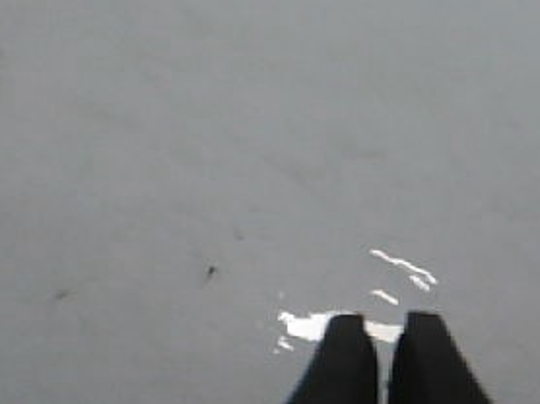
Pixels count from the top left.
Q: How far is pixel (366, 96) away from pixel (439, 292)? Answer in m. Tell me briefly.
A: Somewhere around 0.05m.
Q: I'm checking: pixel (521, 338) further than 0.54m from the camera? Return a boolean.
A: false
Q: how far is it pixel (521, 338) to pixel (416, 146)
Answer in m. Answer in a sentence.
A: I'd say 0.06m.
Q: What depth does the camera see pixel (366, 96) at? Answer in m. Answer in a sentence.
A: It's 0.24m away.
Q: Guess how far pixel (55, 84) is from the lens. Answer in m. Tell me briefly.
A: 0.22m from the camera.
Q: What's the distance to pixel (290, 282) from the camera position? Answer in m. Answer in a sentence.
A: The camera is 0.23m from pixel (290, 282).
